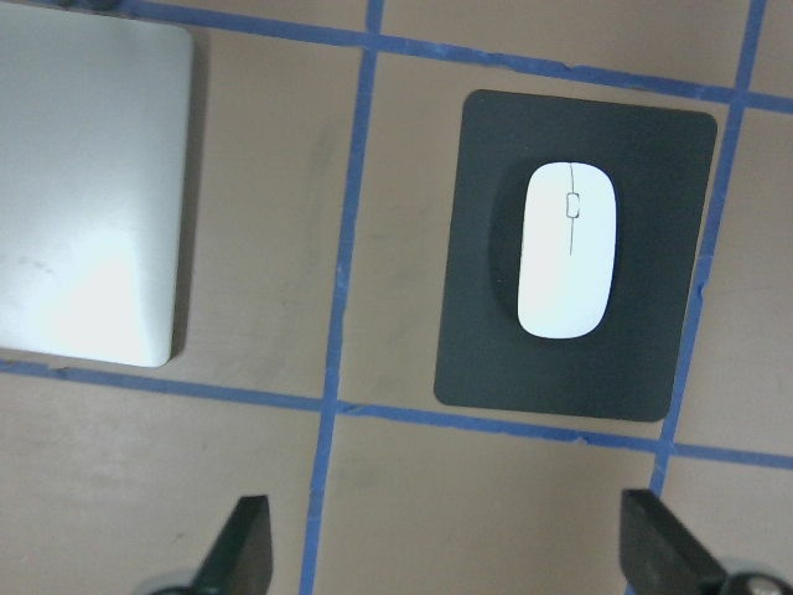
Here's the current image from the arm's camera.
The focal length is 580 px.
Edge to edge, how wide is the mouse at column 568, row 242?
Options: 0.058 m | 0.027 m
0.058 m
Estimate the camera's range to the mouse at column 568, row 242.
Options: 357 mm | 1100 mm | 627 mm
357 mm
